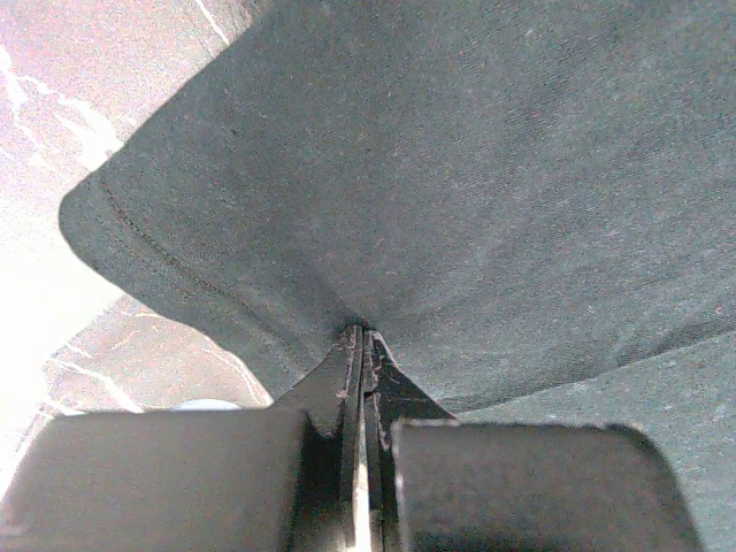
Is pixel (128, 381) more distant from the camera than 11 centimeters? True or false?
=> true
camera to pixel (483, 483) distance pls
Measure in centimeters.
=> 3.1 centimeters
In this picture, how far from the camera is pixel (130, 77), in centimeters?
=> 10.7 centimeters
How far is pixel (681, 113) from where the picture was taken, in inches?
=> 3.8 inches
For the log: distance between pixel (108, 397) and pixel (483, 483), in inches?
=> 8.5 inches
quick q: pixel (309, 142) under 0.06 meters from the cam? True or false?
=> false
